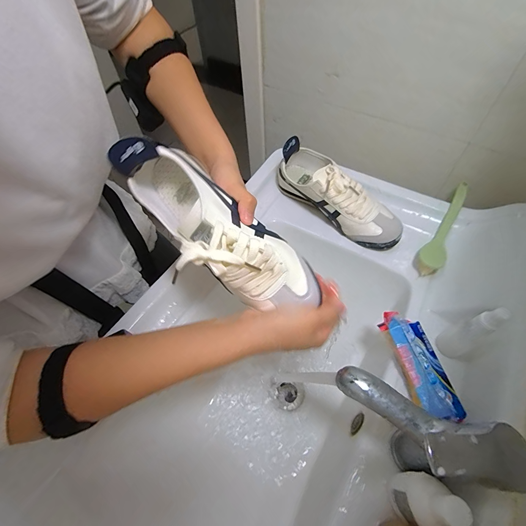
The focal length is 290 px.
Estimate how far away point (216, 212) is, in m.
0.265
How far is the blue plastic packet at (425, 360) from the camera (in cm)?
36.6
